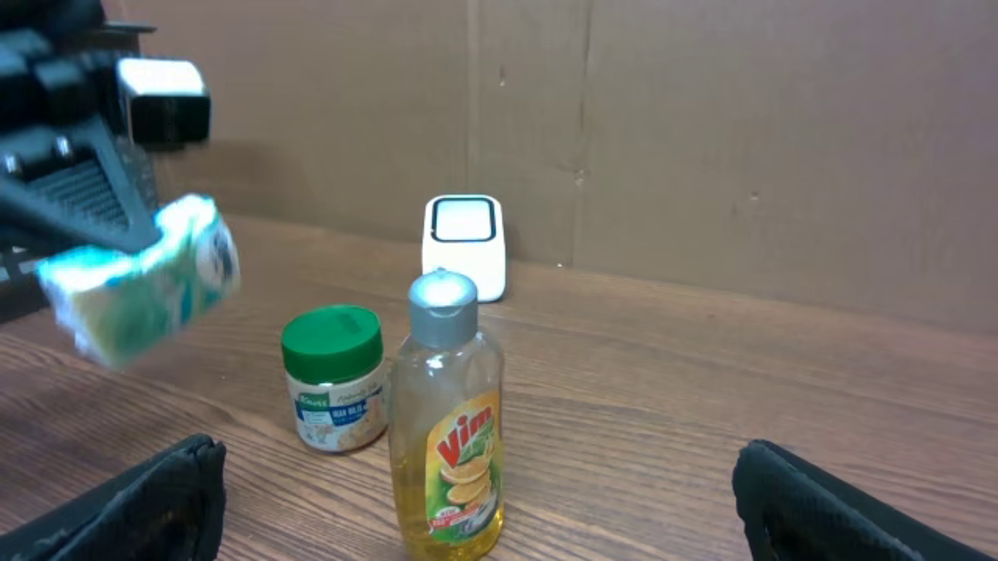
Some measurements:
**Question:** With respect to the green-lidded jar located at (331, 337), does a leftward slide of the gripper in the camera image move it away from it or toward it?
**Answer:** Toward it

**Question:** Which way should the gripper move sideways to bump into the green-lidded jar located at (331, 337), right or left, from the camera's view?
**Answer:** Left

